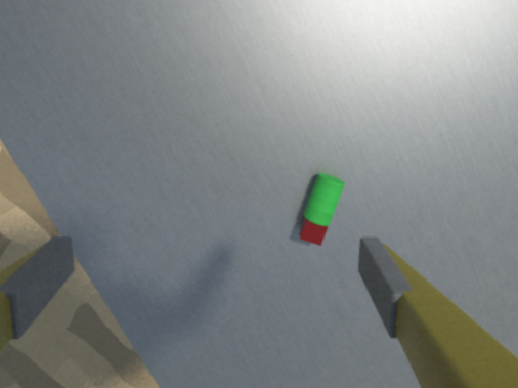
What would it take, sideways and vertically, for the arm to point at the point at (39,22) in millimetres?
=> 105 to the left and 75 up
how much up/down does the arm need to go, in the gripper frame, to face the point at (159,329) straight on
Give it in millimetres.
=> 110 down
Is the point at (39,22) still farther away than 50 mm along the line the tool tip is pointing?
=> Yes
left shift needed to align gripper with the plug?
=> No
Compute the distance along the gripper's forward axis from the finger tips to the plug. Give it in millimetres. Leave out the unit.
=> 109
